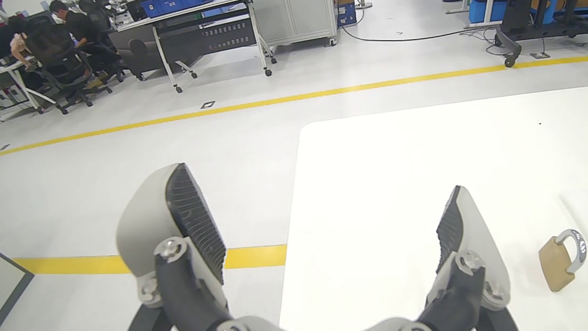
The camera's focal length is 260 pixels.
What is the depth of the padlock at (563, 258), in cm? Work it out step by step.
Actual size ~ 4.2 cm
Opposite edges: (552, 236), (574, 278)
Apparent size = sqrt((574 - 552)**2 + (278 - 236)**2) = 47 px
Depth = focal length * actual size / apparent size = 260 * 4.2 / 47 = 23.2 cm
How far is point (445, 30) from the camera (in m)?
2.602
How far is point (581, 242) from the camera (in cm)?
21.2
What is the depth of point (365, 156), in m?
0.414
